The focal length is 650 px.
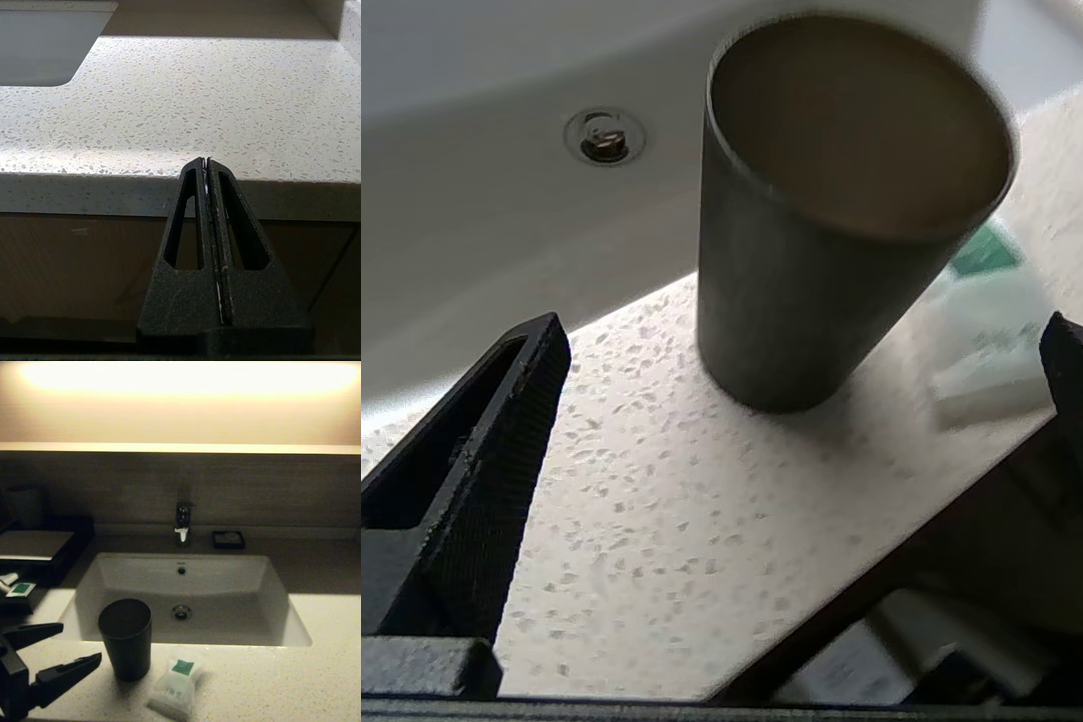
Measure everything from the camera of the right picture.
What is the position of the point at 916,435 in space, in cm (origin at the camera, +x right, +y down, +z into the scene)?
(7.3, 2.8, 24.0)

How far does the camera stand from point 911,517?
22.4 centimetres

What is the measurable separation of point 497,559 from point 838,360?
0.427ft

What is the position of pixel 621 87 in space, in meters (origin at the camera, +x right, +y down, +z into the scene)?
(-0.075, -0.203, 0.493)

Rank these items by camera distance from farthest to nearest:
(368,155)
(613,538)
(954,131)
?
(368,155) > (613,538) > (954,131)

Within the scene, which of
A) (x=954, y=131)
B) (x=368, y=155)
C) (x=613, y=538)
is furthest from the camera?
(x=368, y=155)

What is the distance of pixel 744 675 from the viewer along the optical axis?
197mm

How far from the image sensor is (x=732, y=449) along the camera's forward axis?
230 mm

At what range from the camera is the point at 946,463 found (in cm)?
23.6

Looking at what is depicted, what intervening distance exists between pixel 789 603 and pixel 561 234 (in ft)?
1.00

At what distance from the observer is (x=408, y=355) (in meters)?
0.37

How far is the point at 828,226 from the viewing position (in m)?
0.14

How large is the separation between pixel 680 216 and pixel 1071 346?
36.6 cm

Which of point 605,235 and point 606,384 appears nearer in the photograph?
point 606,384

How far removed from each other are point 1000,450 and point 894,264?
0.13m

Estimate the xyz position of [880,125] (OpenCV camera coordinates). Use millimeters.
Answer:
(46, -68, 188)

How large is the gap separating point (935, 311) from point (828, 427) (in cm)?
6.2

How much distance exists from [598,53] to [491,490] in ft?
1.57

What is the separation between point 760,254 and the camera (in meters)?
0.16

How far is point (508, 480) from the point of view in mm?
96

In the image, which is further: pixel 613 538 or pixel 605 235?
pixel 605 235

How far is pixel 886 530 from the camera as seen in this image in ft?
0.73
